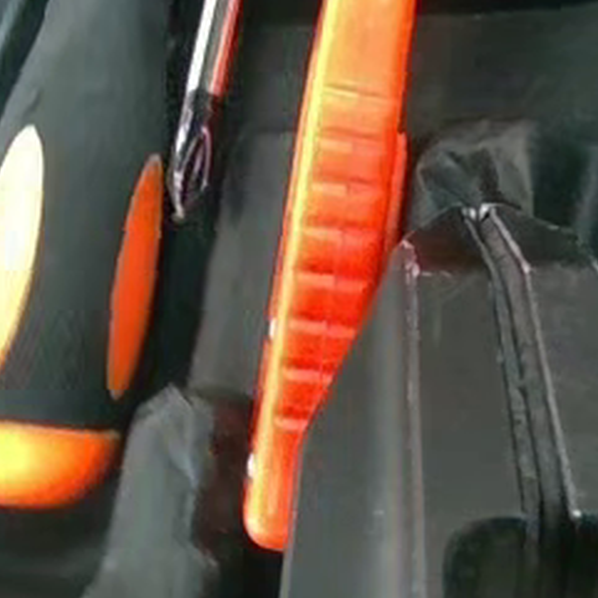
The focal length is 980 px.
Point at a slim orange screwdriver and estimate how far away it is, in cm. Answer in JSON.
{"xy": [341, 117], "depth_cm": 10.4}
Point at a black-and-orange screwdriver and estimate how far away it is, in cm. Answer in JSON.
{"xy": [55, 254], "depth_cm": 11.9}
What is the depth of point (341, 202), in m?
0.10
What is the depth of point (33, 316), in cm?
11.8
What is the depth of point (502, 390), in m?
0.07
